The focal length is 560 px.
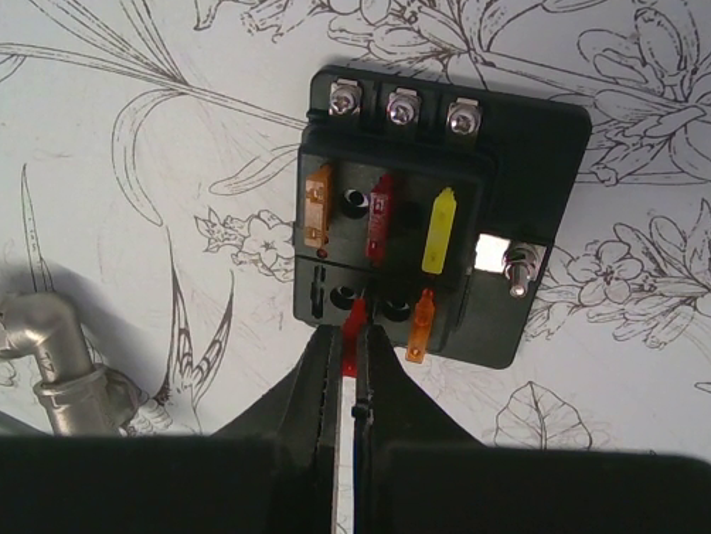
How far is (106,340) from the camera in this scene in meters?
0.23

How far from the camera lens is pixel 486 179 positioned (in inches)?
5.24

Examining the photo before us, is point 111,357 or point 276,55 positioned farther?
point 111,357

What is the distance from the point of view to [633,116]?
13.3 cm

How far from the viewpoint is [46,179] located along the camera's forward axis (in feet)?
0.62

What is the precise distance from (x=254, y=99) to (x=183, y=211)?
0.05 meters

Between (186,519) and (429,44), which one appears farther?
(429,44)

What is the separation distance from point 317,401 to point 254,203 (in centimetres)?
9.6

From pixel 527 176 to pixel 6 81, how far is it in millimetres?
159

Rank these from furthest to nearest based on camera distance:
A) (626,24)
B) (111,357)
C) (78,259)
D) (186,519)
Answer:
(111,357) → (78,259) → (626,24) → (186,519)

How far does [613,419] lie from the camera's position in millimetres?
185

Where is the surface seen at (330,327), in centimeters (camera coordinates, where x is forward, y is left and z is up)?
(13.6, 0.6, -1.5)

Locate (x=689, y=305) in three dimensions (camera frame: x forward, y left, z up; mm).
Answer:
(156, -94, -11)

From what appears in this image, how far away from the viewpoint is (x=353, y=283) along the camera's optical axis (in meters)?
0.15

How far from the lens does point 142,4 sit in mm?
148

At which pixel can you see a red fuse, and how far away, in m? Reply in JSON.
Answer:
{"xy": [354, 323], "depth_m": 0.142}

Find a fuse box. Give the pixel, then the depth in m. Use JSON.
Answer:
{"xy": [463, 169], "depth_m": 0.133}

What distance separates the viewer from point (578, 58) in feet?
0.42

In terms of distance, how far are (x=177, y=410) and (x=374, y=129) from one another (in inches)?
6.38
